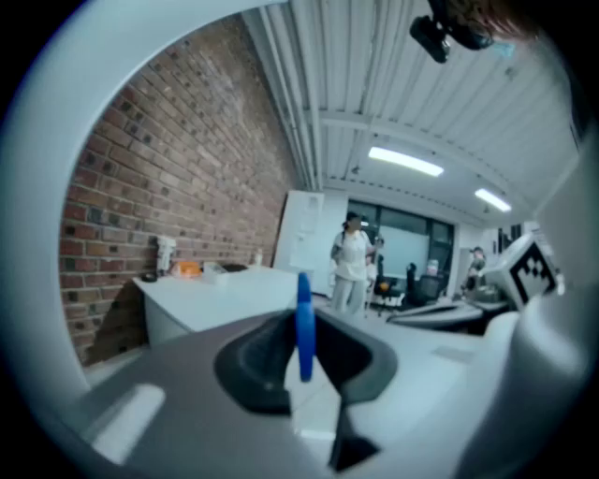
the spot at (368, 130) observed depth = 58.6 in.
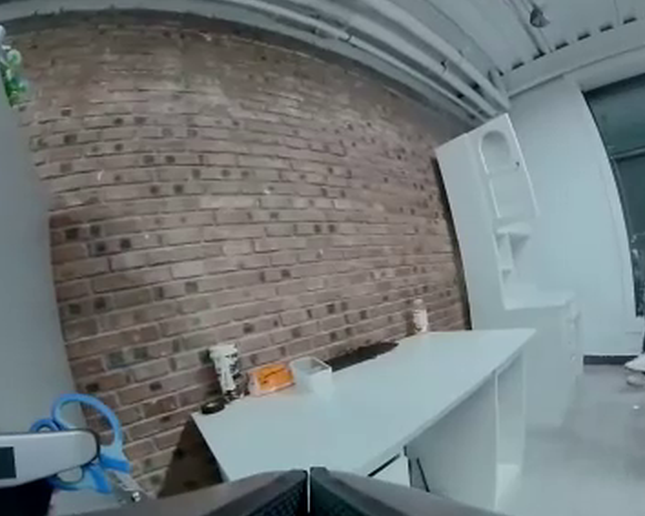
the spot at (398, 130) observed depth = 72.1 in.
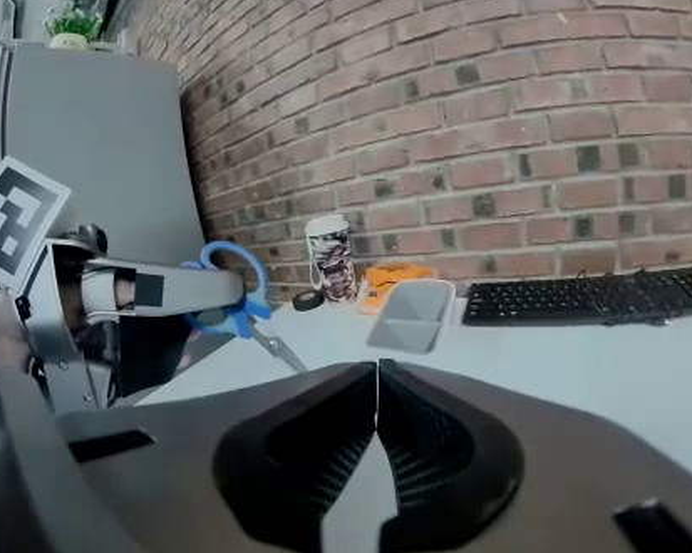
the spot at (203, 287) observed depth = 6.4 in.
